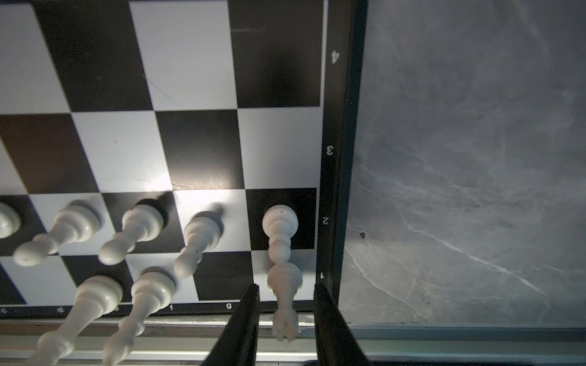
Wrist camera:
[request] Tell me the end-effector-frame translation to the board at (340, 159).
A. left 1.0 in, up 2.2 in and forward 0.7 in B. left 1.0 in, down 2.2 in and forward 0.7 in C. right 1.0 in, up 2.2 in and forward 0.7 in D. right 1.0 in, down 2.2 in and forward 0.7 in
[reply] C
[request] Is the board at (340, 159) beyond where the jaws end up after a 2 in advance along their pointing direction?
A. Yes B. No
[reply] B
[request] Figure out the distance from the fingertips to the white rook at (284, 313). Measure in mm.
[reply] 10 mm
